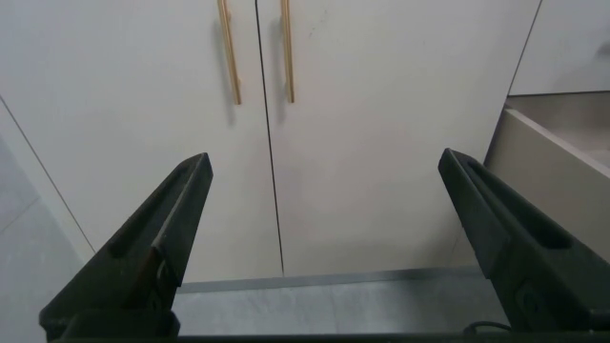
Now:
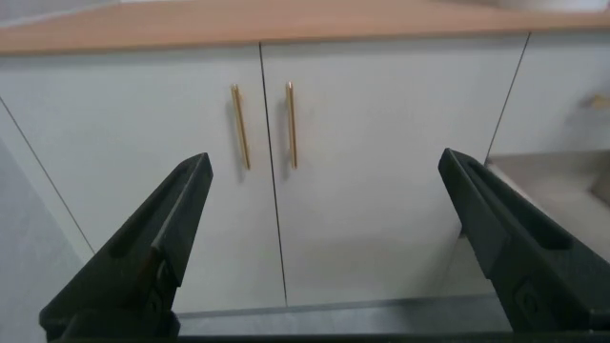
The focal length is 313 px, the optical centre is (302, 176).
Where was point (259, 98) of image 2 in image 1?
[251, 17]
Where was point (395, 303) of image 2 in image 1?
[399, 276]
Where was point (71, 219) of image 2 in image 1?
[42, 168]
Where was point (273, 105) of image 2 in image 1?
[266, 26]
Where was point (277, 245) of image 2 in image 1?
[273, 203]
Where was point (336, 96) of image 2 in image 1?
[339, 17]
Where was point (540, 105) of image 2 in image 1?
[568, 35]
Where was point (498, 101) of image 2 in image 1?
[520, 29]
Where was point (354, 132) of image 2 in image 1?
[358, 64]
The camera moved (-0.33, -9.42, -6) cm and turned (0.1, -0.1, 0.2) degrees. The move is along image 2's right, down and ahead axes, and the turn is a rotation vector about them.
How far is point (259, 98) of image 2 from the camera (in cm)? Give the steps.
Match in image 1: (251, 17)
Lens distortion: small
Corrected for the turn = (251, 17) rotated by (-0.1, 0.1, -0.2) degrees = (251, 18)
Disparity in y = 18 - 98 = -80 px
Pixels from centre = 18 - 176 = -158 px
Depth = (focal length * move down - pixels from centre * move ahead) / disparity = (313 * (-9.42) - (-158) * (-6)) / (-80) = (-2948.46 - 948) / (-80) = -3896.46 / (-80) = 48.7 cm
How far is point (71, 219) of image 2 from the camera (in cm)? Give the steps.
Match in image 1: (42, 168)
Lens distortion: small
Corrected for the turn = (42, 168) rotated by (-0.1, 0.1, -0.2) degrees = (43, 169)
Disparity in y = 169 - 219 = -50 px
Pixels from centre = 169 - 176 = -7 px
Depth = (focal length * move down - pixels from centre * move ahead) / disparity = (313 * (-9.42) - (-7) * (-6)) / (-50) = (-2948.46 - 42) / (-50) = -2990.46 / (-50) = 59.8 cm
